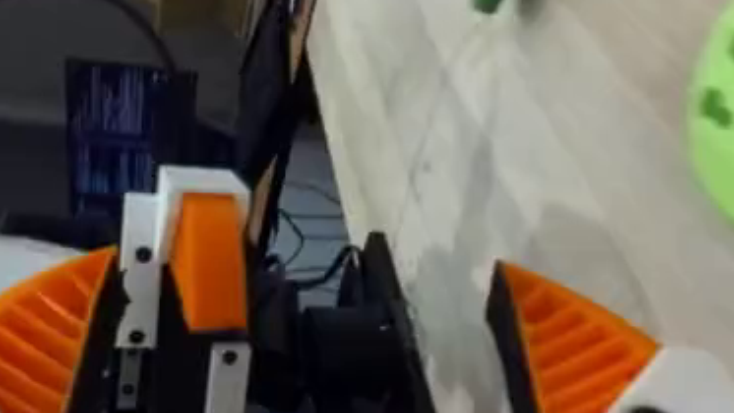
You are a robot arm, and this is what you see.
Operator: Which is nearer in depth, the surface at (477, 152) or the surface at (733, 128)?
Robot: Going with the surface at (733, 128).
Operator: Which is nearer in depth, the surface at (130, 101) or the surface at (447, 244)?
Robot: Going with the surface at (447, 244).
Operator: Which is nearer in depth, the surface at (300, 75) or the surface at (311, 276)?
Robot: Going with the surface at (300, 75).
